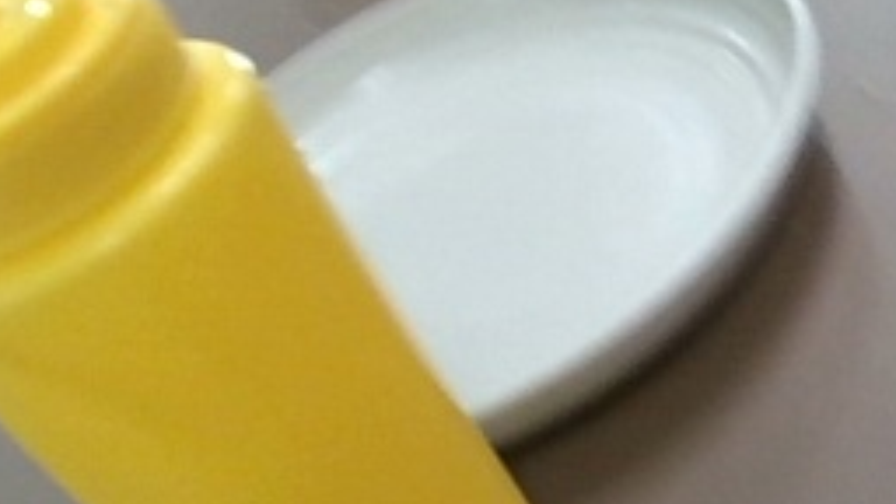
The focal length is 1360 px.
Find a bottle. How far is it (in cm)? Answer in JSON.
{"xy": [120, 257], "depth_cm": 13.5}
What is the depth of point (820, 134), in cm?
33.0
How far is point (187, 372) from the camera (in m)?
0.14
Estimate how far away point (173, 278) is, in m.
0.14
